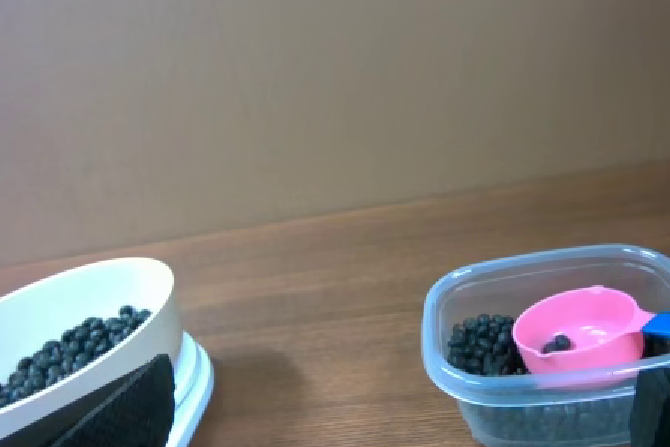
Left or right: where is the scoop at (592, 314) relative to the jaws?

right

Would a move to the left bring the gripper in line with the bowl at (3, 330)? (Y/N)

Y

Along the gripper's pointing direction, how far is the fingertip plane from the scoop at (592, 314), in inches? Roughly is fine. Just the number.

7

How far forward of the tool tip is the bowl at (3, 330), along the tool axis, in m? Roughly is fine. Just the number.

0.21

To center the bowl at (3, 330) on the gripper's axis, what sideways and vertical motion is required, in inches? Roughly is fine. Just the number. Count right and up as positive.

(-12, -6)

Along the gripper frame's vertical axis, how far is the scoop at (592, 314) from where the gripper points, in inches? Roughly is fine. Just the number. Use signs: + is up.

-5

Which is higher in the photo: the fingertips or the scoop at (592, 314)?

the scoop at (592, 314)

